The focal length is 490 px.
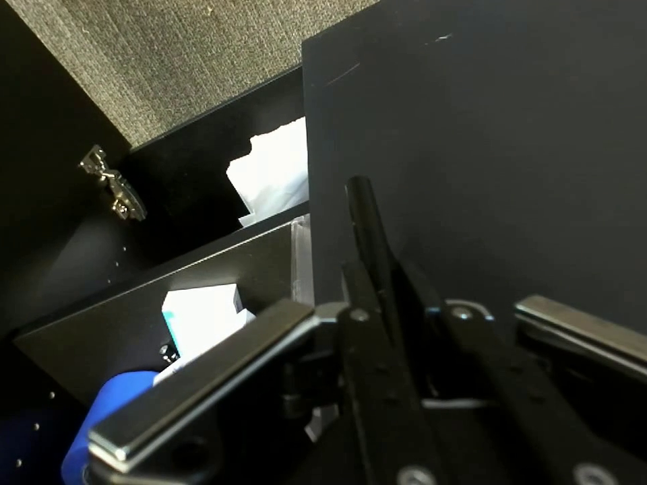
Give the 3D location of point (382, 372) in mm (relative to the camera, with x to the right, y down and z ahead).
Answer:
(11, 25, 97)

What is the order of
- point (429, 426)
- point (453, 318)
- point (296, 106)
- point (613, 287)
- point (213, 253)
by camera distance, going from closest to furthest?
point (429, 426) → point (453, 318) → point (613, 287) → point (213, 253) → point (296, 106)

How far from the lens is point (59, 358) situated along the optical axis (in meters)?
0.41

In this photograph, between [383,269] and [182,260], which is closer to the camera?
[383,269]

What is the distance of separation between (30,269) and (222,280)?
215 mm

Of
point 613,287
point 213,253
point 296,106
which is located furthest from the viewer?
point 296,106

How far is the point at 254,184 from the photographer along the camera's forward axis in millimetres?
701

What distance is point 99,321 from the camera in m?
0.39

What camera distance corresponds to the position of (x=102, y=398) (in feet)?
1.38

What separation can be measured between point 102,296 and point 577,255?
34.6 cm

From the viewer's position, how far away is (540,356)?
0.12 metres

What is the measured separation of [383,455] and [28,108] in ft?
2.05

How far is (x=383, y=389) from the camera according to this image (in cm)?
9.2

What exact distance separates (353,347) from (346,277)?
54 mm

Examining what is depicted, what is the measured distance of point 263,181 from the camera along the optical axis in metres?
0.69

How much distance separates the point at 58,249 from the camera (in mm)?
500

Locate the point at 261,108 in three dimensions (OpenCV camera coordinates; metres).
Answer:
(-0.083, -0.180, 0.660)

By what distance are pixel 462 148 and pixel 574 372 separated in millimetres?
148

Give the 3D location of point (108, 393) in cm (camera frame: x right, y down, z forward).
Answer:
(-18.6, 13.1, 41.8)

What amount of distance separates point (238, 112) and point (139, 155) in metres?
0.16

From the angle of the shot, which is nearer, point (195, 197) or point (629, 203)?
point (629, 203)

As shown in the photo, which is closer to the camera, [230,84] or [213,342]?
[213,342]

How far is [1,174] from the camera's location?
1.553ft
